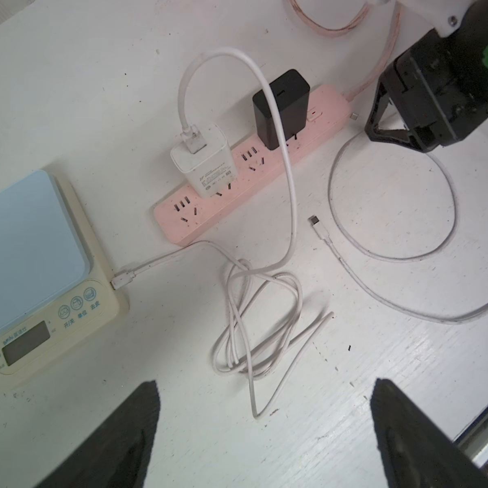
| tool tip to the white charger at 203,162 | 7 inches |
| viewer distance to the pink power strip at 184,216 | 11 inches |
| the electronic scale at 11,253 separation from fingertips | 12 inches |
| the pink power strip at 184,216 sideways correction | left 3 inches |
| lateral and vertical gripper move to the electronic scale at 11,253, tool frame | left 10 inches, down 2 inches |
